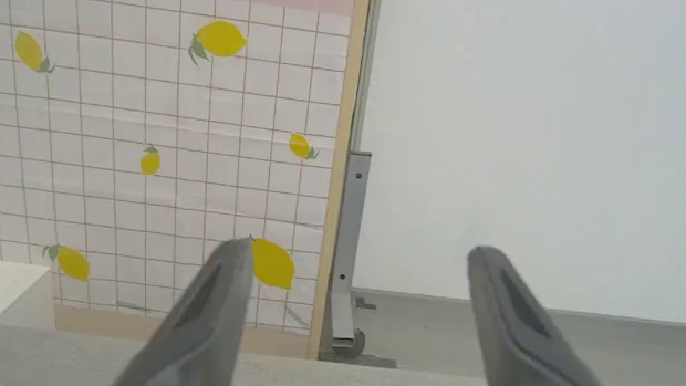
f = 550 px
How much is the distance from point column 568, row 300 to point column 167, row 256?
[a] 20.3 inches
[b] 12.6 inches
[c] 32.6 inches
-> c
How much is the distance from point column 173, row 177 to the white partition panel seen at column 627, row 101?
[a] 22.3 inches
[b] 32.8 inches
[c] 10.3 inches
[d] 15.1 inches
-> b
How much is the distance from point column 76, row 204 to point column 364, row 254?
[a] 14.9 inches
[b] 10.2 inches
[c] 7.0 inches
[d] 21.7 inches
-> d
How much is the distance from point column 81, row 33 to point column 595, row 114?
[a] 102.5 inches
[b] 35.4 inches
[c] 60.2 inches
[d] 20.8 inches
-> b
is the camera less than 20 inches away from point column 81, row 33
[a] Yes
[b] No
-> b
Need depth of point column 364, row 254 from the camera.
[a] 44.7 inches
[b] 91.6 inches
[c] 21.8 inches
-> a
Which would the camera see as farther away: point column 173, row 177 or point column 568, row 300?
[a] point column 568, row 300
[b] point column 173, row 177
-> a
